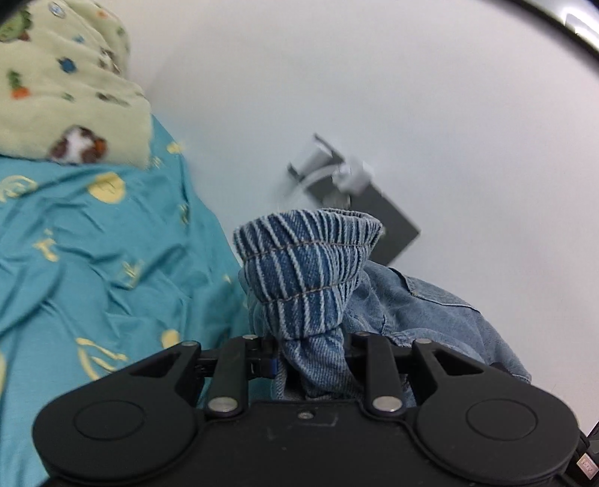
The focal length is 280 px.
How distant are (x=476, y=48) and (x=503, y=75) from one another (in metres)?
0.07

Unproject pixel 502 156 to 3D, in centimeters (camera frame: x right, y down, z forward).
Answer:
(26.7, -13.8, 29.2)

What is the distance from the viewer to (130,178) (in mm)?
353

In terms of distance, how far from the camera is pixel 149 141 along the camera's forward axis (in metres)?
0.39

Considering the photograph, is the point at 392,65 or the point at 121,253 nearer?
the point at 121,253

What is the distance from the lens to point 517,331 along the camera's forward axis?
283 millimetres

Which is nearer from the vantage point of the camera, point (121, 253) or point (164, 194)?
point (121, 253)

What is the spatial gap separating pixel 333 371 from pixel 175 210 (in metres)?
0.39

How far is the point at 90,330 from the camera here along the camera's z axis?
192 millimetres

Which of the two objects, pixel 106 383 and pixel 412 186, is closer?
pixel 106 383

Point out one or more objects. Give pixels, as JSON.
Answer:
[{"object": "pale green printed blanket", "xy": [63, 86]}]

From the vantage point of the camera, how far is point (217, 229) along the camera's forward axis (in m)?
0.47

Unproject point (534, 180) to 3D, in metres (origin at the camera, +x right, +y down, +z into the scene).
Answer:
(0.306, -0.103, 0.268)

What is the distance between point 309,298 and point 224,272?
28.1cm

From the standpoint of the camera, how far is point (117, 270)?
25.1cm

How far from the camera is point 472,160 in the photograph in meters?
0.32

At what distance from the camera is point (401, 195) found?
0.37 metres

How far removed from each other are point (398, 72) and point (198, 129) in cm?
50.3
